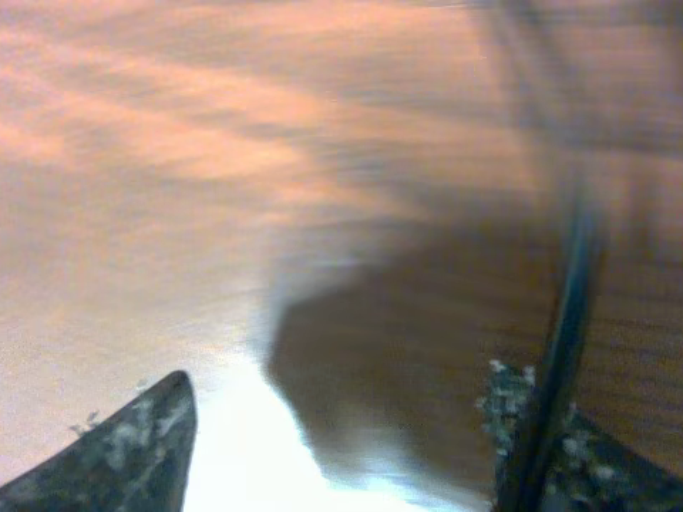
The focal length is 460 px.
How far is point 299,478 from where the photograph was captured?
0.361 feet

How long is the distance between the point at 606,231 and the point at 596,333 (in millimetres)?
20

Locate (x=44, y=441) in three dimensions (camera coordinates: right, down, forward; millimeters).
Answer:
(-89, 56, 136)

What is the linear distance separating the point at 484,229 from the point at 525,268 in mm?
12

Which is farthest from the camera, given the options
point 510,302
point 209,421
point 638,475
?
point 209,421

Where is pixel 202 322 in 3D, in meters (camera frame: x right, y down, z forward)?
(-0.036, 0.017, 0.120)

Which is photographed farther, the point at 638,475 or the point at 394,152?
the point at 394,152

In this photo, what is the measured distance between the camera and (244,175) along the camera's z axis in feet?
0.388

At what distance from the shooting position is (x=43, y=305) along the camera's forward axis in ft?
0.454

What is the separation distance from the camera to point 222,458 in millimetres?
117

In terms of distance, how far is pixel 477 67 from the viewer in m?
0.101

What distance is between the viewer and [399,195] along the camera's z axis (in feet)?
0.347

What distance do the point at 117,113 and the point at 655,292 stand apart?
14.2 cm

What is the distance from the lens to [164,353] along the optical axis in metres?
0.124

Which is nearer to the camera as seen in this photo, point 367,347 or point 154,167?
point 367,347

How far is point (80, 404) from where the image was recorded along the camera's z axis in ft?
0.434

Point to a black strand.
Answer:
(568,327)

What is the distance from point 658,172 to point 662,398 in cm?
4.3
